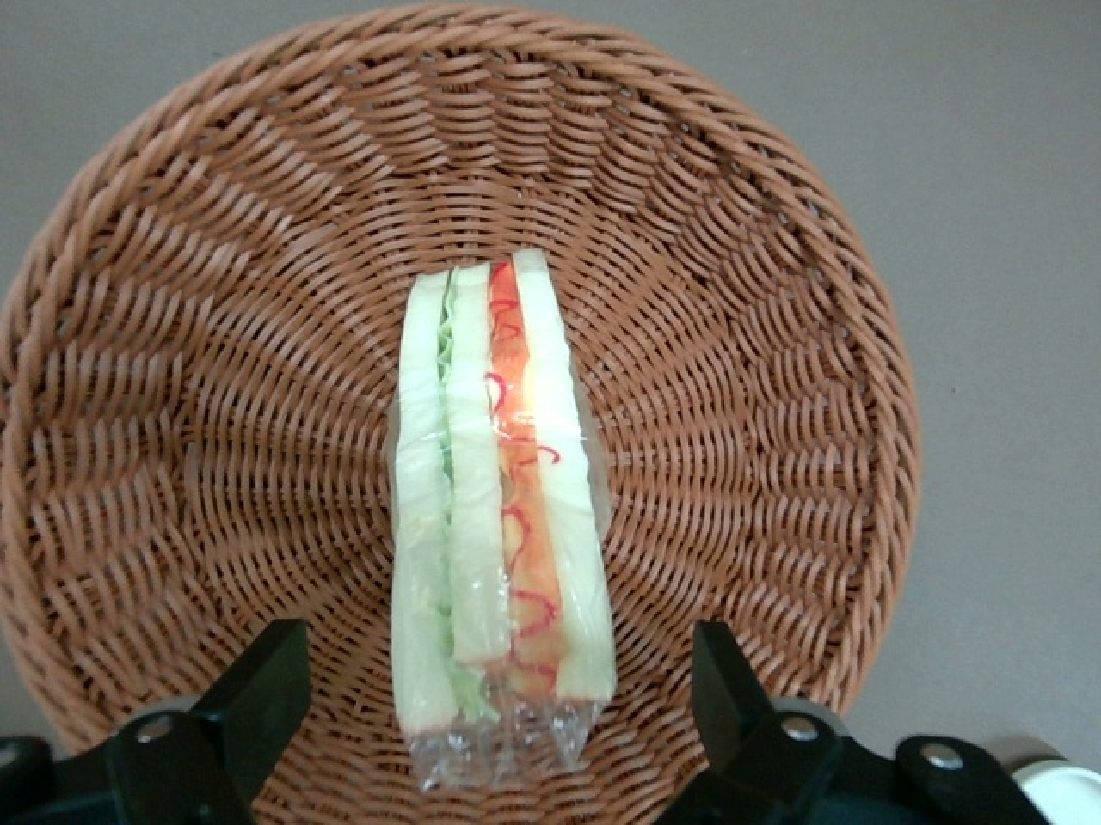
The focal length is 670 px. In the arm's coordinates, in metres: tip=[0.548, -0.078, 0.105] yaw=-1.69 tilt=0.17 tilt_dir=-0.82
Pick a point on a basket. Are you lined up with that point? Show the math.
Basket: pixel (203, 308)
Where the gripper would land: (505, 634)
Offset right in the image ≈ -0.100 m
Offset up in the image ≈ 0.091 m
Image right, in the arm's axes = (cos(yaw), sin(yaw)) = (cos(-1.69), sin(-1.69)) = (-0.119, -0.993)
Image up, in the arm's axes = (-sin(yaw), cos(yaw)) = (0.993, -0.119)
Move = offset right × image right + offset up × image up = -0.100 × (-0.119, -0.993) + 0.091 × (0.993, -0.119) = (0.102, 0.088) m
Target = tip + move = (0.548, -0.078) + (0.102, 0.088) = (0.650, 0.010) m
Distance to move = √(0.102² + 0.088²) = 0.135 m
Lined up (within 0.02 m)? 0.135 ≥ 0.02, so no
